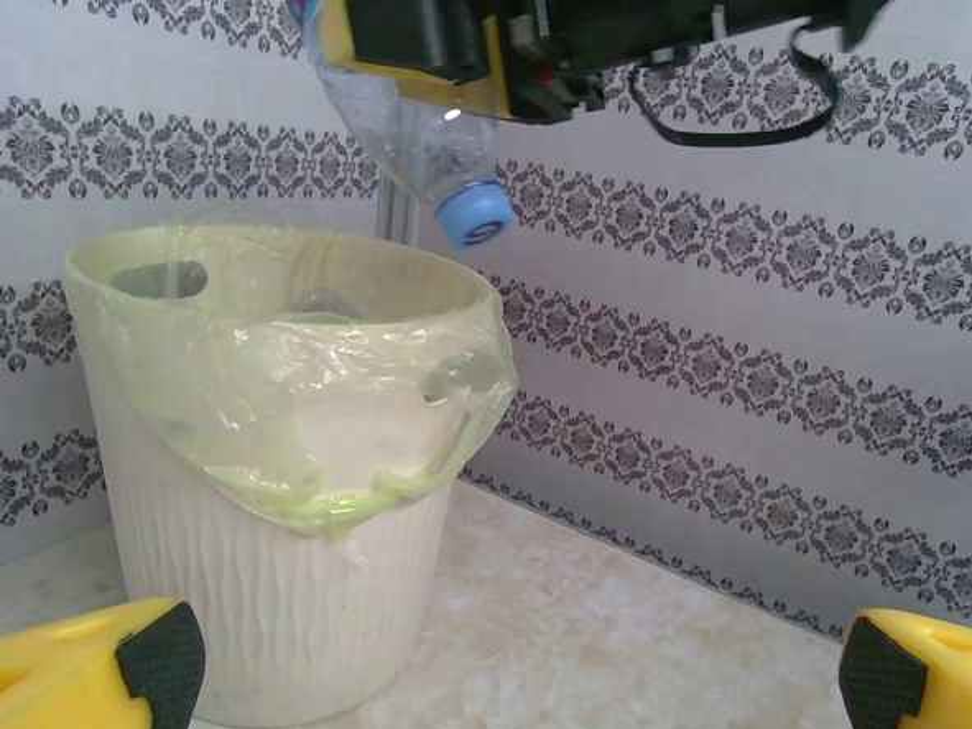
If the image gets a direction arrow showing which way the held bottle seen at <410, 130> must move to reach the gripper, does it point left or right?
Answer:
right
The bin seen at <263, 560> never gets reached by a sideways scan starting at the image centre if the scan goes which way, right or left?
Answer:
right
If I poke the bin seen at <263, 560> on its right side, will it slide toward the centre of the photo?
Answer:
no
Gripper shoves the held bottle seen at <410, 130> sideways, camera view: which way does it go, right or left?
Answer:
left
